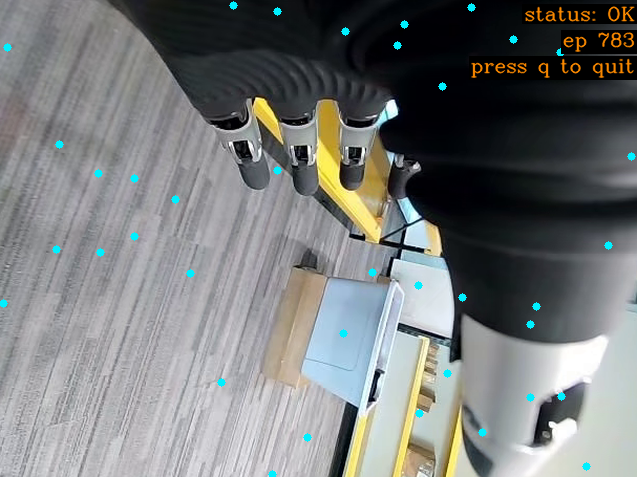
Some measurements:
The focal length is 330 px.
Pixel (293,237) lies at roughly 115.6 cm from the camera.
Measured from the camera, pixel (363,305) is 108.0 cm away.
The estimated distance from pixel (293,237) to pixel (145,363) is 60.0 cm.
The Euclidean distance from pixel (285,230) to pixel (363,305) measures 36.5 cm.
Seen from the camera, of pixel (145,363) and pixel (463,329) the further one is pixel (145,363).
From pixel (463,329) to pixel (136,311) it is 72.4 cm.
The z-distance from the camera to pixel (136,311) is 66.7 cm.
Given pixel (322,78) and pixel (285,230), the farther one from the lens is pixel (285,230).
